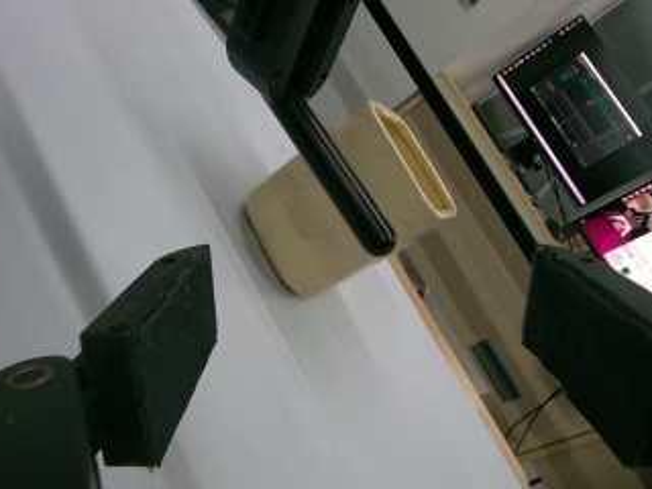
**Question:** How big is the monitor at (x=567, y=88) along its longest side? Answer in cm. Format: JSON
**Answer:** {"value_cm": 60}

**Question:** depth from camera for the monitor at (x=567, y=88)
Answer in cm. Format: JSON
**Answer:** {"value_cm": 162}

